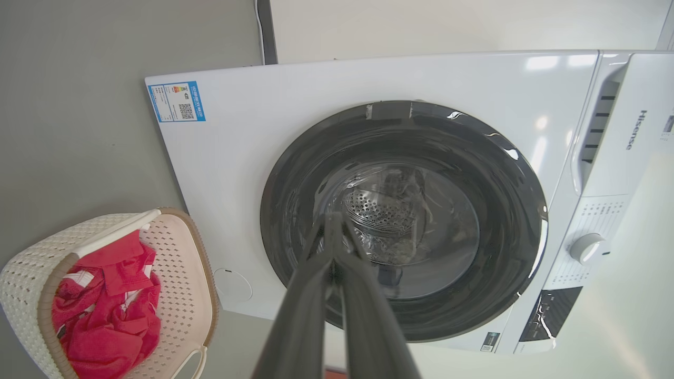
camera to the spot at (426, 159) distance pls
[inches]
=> About 15.1 in
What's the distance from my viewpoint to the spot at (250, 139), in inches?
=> About 17.5 in
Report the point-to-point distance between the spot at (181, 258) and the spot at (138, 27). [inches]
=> About 16.8 in
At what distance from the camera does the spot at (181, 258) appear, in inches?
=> About 17.5 in
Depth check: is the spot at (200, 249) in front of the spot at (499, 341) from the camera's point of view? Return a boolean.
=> True
